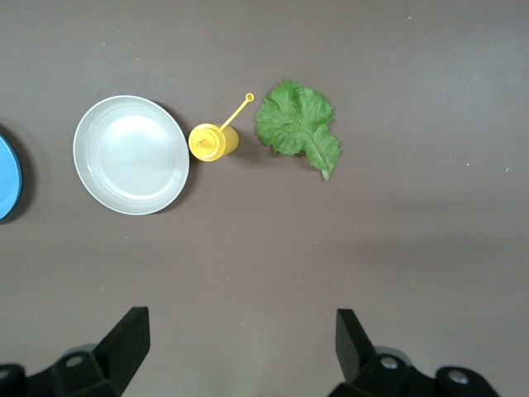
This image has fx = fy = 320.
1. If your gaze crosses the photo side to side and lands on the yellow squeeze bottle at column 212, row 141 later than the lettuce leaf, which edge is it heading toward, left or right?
left
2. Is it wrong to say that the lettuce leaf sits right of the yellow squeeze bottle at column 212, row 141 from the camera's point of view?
no
